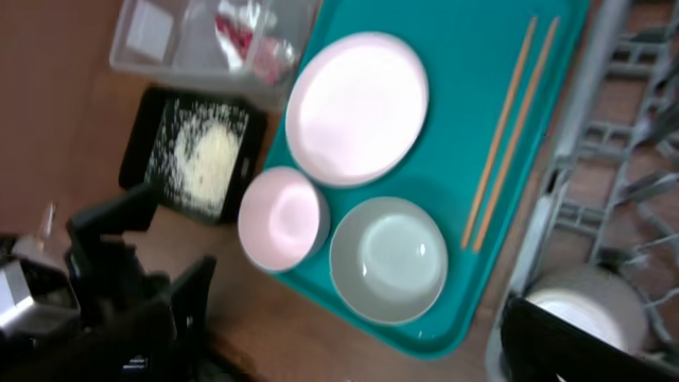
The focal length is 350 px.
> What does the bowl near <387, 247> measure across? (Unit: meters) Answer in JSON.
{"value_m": 0.118}
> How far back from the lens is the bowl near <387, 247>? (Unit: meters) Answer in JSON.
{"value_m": 0.377}
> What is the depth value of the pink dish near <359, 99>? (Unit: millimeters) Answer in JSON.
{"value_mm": 421}
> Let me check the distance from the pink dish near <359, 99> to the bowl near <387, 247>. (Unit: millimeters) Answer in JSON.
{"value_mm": 182}
